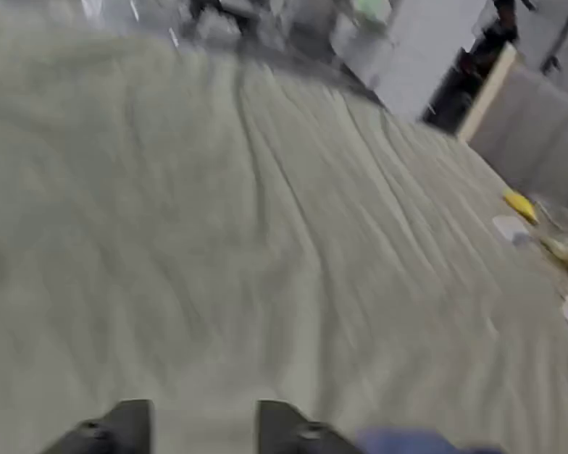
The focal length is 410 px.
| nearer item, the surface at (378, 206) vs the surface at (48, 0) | surface at (378, 206) |
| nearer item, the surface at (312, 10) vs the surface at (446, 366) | surface at (446, 366) |
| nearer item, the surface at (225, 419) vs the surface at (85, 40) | surface at (225, 419) |
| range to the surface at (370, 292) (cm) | 43 |
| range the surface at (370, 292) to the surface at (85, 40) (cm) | 68 |
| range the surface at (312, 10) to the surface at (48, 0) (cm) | 336 |
